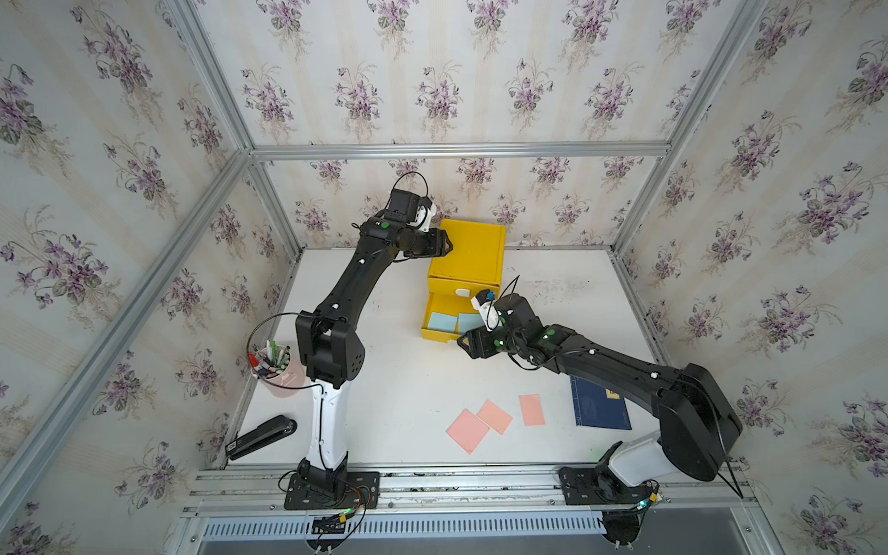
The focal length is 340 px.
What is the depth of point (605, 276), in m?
1.172
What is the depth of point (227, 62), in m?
0.806
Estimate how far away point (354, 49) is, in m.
0.797
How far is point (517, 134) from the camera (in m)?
0.969
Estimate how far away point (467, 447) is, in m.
0.810
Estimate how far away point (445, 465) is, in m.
0.787
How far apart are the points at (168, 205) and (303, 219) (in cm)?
47.7
